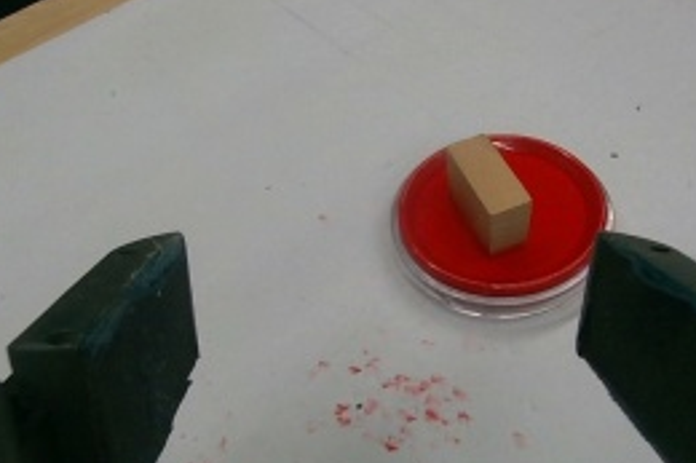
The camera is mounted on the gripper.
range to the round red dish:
19.9 centimeters
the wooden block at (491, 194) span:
4.1 centimeters
